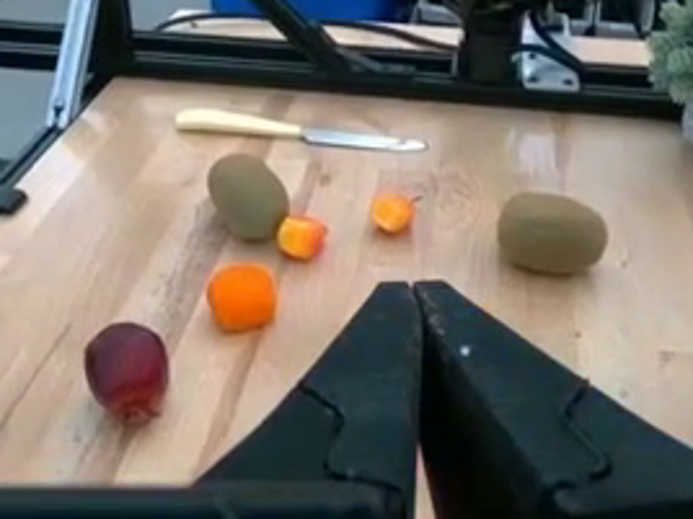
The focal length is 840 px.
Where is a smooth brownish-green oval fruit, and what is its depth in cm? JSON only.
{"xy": [246, 189], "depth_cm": 57.6}
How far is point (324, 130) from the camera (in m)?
0.721
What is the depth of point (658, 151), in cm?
69.3
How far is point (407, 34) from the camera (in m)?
0.890
